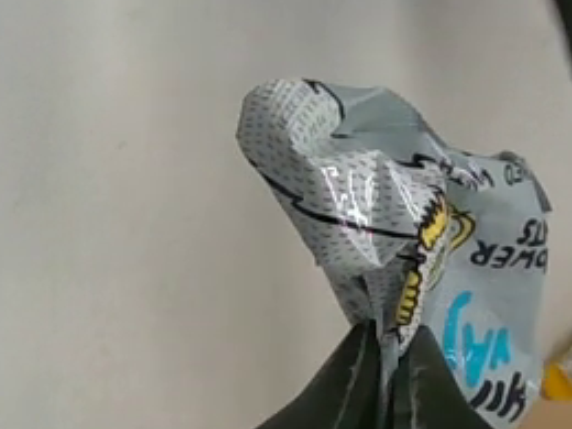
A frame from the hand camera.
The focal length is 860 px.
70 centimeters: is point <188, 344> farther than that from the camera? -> No
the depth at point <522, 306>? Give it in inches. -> 6.3 inches
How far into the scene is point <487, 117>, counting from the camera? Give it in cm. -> 52.6 centimeters
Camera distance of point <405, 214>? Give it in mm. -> 132 millimeters
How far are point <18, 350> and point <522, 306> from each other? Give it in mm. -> 272 millimeters
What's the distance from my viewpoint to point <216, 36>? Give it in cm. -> 45.0 centimeters
